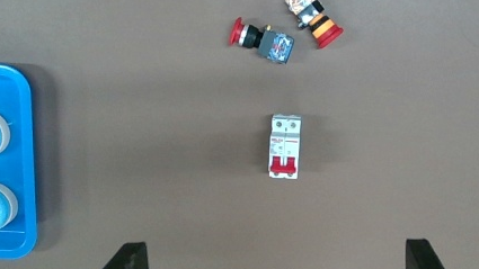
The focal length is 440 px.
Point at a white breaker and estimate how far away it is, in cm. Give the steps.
Location: (284, 126)
Opposite edges: (282, 177), (286, 115)
Apparent size = √((286 − 282)² + (177 − 115)²) = 62 px
Physical size ≈ 7.6 cm
Depth = focal length × physical size / apparent size = 440 × 7.6 / 62 = 53.9 cm
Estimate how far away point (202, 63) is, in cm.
57.3
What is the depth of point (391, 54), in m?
0.573
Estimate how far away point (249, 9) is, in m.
0.562
